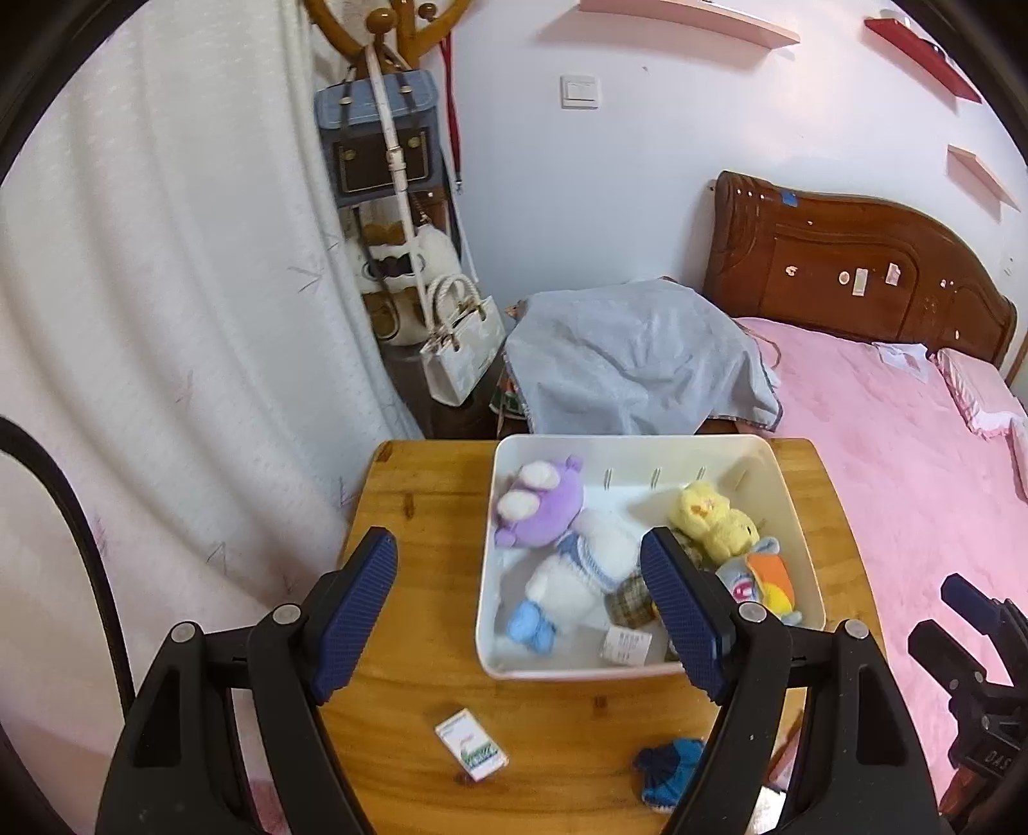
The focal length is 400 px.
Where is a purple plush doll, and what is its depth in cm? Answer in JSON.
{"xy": [540, 505], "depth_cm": 35.5}
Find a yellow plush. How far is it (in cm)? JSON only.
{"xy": [698, 509], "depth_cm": 35.4}
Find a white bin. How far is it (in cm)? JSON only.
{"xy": [633, 476], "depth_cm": 43.1}
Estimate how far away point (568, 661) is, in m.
0.306
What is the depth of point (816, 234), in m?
0.698
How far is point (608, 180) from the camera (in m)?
0.820
